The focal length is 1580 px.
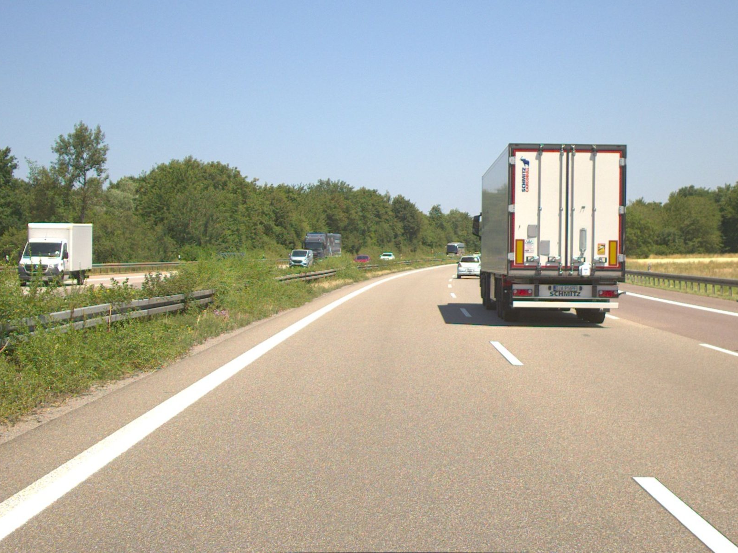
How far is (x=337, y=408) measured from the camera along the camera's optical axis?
15.6 metres

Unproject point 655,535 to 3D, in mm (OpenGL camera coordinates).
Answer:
(1580, -1416, -8691)

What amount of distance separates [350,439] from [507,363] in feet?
30.3

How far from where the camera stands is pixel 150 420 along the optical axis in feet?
46.8

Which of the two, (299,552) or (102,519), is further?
(102,519)

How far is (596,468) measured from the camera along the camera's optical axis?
11327mm

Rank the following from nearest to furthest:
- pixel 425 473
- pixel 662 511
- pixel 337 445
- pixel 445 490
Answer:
pixel 662 511 < pixel 445 490 < pixel 425 473 < pixel 337 445

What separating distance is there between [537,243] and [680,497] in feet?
77.7

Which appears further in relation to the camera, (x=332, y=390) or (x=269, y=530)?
(x=332, y=390)

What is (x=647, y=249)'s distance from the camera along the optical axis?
33540mm

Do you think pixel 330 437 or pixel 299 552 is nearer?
pixel 299 552

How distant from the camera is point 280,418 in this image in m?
14.6

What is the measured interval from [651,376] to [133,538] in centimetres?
1267

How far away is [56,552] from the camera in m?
8.03

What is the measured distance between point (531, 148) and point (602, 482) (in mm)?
22945

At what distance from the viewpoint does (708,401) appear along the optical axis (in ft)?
54.9

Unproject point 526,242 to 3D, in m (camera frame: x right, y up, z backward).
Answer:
(3.31, 0.71, -33.24)

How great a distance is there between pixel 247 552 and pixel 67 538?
3.41ft

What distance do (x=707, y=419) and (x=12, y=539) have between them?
8.32 m

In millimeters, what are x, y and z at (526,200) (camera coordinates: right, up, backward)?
(3328, 1602, -33320)

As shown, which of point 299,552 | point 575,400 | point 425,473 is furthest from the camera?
point 575,400

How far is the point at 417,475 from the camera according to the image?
1093cm

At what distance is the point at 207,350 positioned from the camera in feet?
81.8
